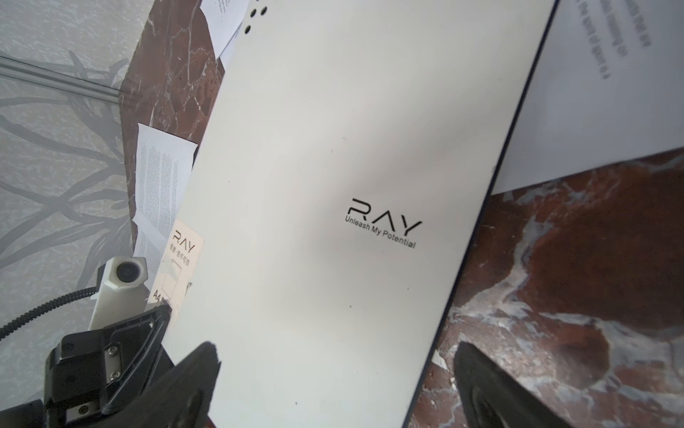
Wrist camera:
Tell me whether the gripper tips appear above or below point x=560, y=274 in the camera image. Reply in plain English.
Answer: The gripper tips appear below point x=560, y=274 in the camera image.
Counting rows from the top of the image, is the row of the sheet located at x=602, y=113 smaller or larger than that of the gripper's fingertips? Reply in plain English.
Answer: The row number is smaller for the sheet located at x=602, y=113.
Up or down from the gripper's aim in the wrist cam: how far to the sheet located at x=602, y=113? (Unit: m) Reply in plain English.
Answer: Around 0.078 m up, I think.
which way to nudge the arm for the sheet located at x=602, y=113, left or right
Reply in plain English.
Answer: Right for the sheet located at x=602, y=113.
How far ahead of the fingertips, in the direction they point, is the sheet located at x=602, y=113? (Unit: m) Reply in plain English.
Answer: Around 0.050 m to go.
